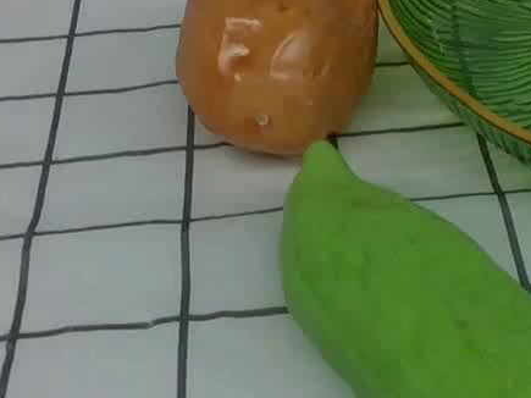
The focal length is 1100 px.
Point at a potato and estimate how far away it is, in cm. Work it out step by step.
Position in the image: (277, 32)
Edges: (182, 22), (377, 46)
Apparent size = √((377 - 182)² + (46 - 22)²) = 196 px
Real size ≈ 6.1 cm
Distance = focal length × real size / apparent size = 1100 × 6.1 / 196 = 34.2 cm
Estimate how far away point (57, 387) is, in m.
0.29
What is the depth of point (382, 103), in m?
0.38
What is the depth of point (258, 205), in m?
0.34
